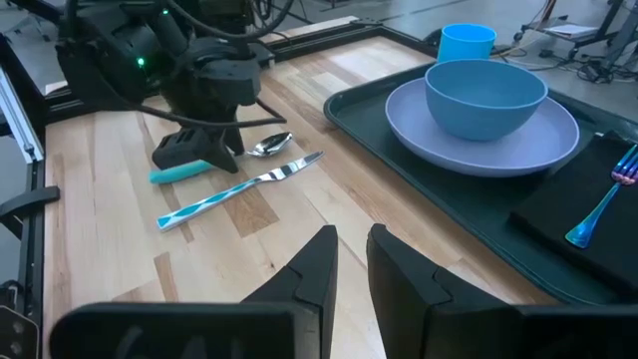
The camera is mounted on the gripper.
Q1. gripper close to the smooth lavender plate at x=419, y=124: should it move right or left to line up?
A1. right

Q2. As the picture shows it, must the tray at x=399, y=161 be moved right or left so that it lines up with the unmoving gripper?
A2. left

